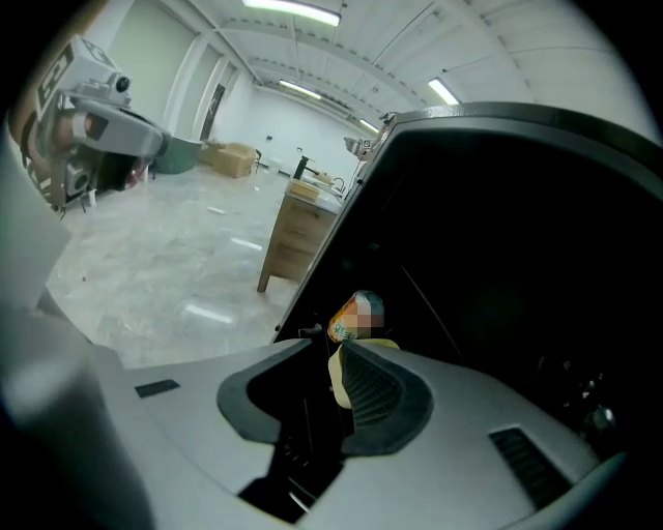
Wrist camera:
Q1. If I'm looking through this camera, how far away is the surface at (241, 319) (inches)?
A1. 35.8

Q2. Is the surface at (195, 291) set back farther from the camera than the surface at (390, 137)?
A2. Yes.

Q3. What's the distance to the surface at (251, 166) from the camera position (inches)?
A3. 130.5

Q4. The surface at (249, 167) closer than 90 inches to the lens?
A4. No.

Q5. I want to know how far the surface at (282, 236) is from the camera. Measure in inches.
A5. 33.8

